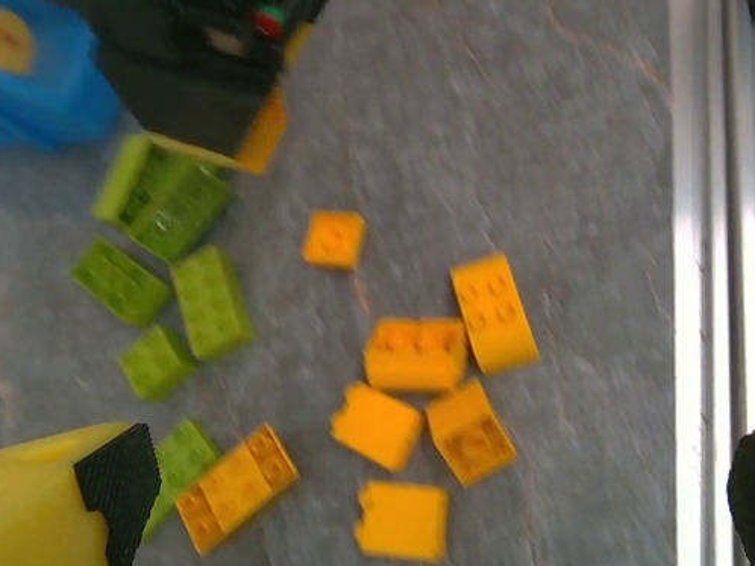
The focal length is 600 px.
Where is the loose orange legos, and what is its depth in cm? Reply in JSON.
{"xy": [414, 355], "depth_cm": 30.4}
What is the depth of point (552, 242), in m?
0.345
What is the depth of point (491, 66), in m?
0.406
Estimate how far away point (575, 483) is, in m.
0.292
